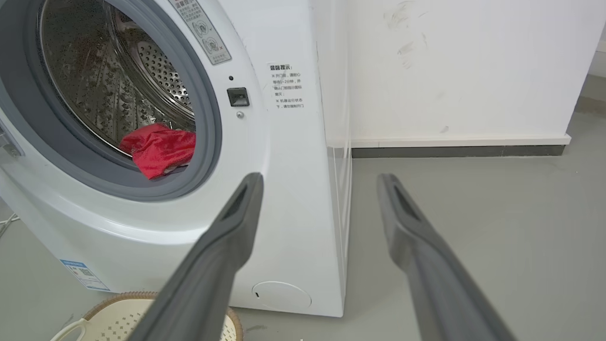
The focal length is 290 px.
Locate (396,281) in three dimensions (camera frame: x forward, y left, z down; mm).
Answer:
(638, -207, 246)

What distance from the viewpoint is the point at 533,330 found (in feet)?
1.664

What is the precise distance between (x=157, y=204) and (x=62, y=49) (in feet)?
1.056

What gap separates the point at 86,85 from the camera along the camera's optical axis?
1.886 feet

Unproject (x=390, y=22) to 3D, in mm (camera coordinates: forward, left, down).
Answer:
(761, -234, -401)

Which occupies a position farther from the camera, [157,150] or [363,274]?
[363,274]

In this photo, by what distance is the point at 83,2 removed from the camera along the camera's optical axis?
52.6 cm

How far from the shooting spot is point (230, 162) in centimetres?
40.2

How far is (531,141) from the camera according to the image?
85.6cm

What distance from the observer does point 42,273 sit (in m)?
0.803

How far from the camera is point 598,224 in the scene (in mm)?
655

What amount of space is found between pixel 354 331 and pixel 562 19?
90.2 centimetres

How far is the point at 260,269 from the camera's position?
0.512 metres

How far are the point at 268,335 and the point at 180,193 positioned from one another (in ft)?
1.143

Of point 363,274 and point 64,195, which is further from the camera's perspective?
point 363,274

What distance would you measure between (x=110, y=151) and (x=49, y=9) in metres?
0.236

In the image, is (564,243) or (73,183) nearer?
(73,183)

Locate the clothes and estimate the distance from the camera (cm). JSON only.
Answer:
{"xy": [159, 149], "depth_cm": 50.2}
